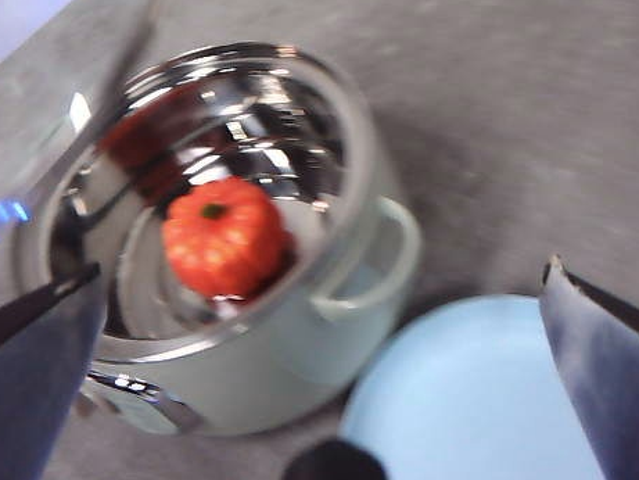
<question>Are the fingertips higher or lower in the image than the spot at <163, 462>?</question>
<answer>Higher</answer>
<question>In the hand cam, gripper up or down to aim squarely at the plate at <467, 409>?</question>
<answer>Down</answer>
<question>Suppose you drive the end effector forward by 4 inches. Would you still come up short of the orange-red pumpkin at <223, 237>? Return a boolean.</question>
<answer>True</answer>
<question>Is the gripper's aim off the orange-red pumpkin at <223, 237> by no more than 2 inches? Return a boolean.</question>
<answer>False</answer>
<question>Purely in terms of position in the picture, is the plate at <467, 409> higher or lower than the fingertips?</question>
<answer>Lower</answer>
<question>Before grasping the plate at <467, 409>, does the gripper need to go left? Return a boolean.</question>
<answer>False</answer>
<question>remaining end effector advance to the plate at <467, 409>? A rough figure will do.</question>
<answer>7 inches</answer>
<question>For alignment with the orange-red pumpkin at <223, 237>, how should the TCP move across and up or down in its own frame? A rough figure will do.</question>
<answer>2 inches left, 4 inches down</answer>
